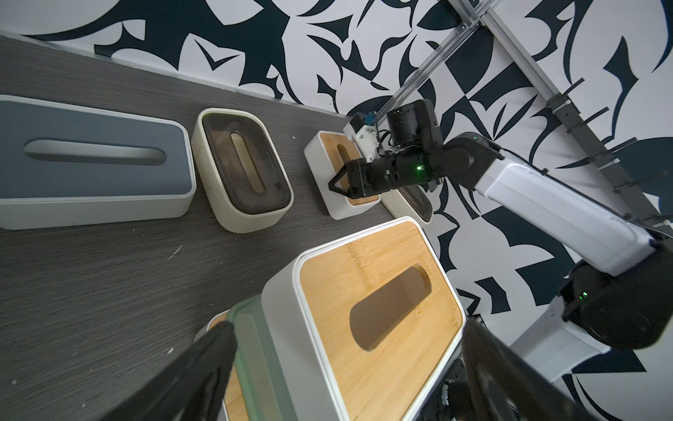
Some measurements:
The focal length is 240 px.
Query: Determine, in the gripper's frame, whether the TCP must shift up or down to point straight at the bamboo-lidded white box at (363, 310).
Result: down
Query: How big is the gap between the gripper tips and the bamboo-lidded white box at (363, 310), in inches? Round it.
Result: 3 in
